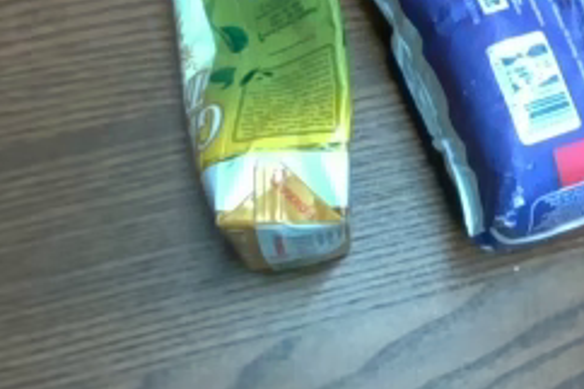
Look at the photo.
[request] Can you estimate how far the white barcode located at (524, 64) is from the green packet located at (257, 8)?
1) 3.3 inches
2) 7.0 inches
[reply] 1)
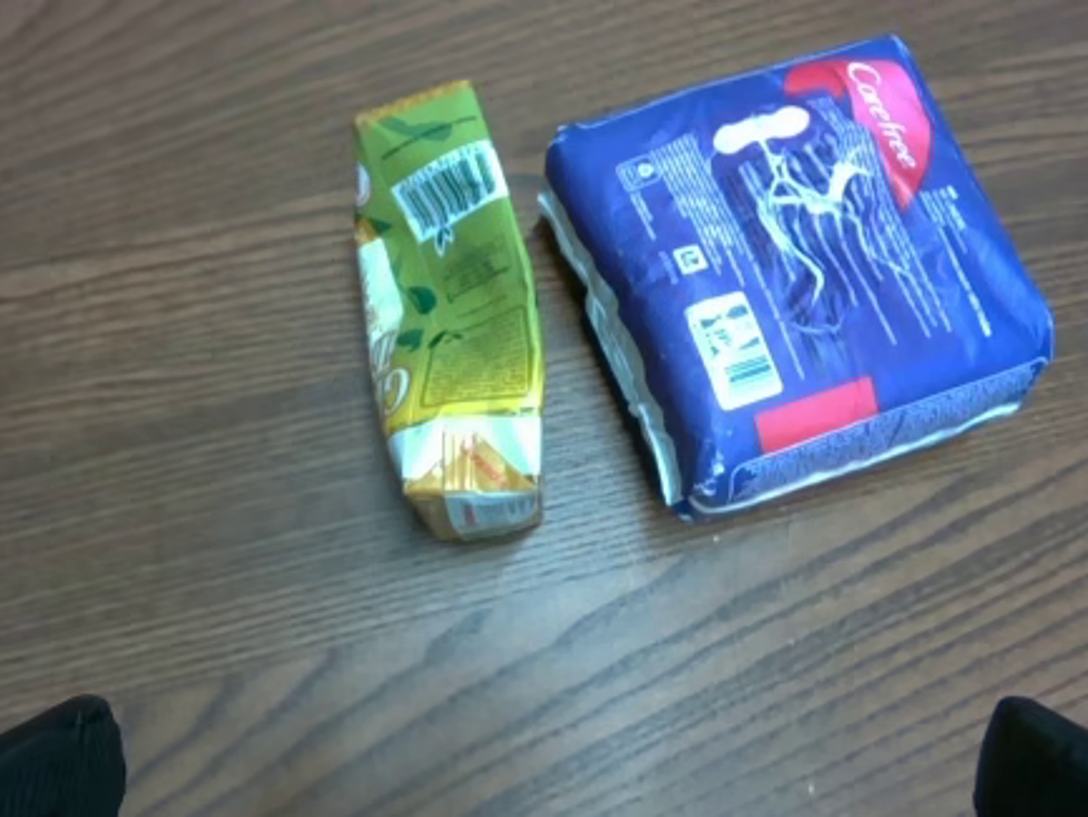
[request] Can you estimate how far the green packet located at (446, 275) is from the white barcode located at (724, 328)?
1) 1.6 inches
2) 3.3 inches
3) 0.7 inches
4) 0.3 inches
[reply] 2)
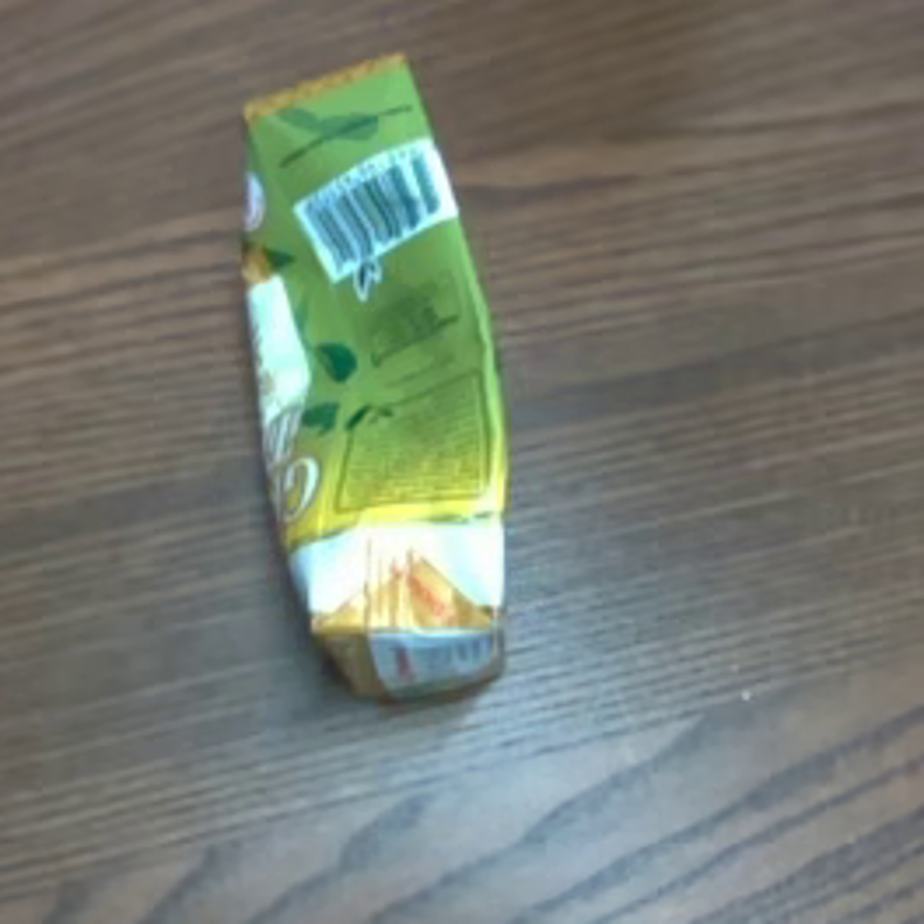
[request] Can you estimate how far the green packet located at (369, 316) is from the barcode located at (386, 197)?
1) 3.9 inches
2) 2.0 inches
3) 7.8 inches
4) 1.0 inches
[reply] 4)
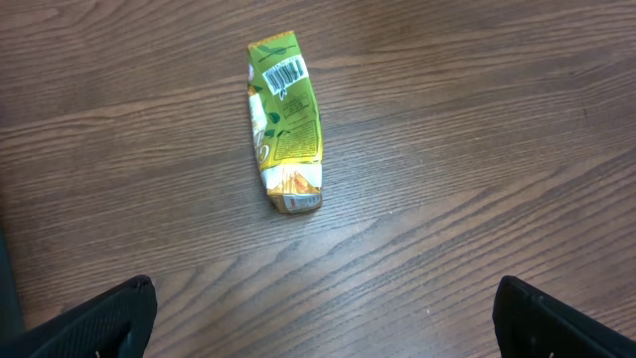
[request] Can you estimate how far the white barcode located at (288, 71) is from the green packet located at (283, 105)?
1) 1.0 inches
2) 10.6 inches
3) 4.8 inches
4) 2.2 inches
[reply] 1)
